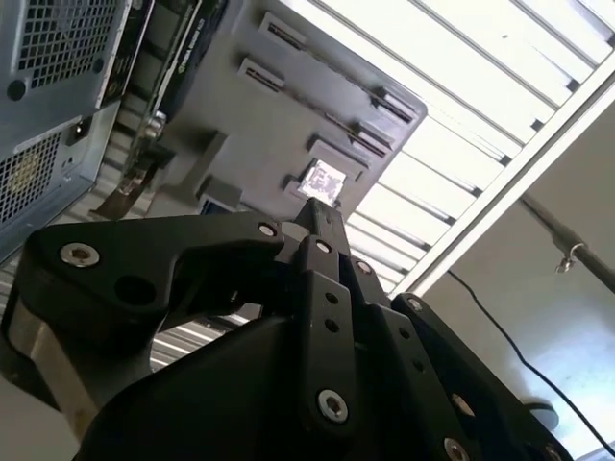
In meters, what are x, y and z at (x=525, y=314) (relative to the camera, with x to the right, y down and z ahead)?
(0.840, 0.326, 1.450)

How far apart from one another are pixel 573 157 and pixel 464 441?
1139mm

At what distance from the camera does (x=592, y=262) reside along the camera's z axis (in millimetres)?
473

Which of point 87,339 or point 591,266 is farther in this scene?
point 591,266

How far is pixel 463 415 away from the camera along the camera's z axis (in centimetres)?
8.2

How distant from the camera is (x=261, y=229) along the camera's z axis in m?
0.111

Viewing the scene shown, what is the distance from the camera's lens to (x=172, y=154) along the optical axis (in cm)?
35.4

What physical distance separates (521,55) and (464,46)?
0.049 meters

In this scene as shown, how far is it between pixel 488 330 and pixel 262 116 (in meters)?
1.540

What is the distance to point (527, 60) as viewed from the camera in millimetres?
318

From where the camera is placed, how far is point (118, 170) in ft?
1.223

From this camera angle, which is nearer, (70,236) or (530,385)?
(70,236)

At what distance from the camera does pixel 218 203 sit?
1.115 feet

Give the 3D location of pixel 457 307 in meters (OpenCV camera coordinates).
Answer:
(0.589, 0.304, 1.476)

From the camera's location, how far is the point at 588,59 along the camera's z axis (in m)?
0.316

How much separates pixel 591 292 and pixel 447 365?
1663 mm

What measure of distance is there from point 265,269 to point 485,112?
312 millimetres

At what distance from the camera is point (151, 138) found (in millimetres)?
282

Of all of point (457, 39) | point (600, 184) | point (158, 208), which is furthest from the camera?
point (600, 184)

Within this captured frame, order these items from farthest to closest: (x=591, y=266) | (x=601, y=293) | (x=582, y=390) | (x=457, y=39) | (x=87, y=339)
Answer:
(x=582, y=390) > (x=601, y=293) > (x=591, y=266) > (x=457, y=39) > (x=87, y=339)

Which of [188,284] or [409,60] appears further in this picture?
[409,60]

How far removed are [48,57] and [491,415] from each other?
0.247 metres

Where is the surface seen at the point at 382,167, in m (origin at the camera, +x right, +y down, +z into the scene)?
(0.073, -0.060, 0.363)
